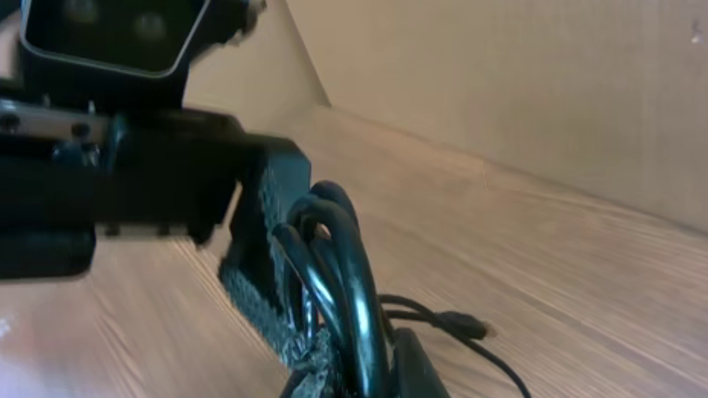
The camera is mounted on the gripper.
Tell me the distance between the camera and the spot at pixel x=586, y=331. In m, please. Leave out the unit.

0.477

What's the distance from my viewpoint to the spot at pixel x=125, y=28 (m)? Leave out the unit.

0.148

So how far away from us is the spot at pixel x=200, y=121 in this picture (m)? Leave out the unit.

0.190

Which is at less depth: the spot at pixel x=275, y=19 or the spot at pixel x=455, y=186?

spot at pixel x=455, y=186

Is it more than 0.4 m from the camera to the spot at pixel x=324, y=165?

yep

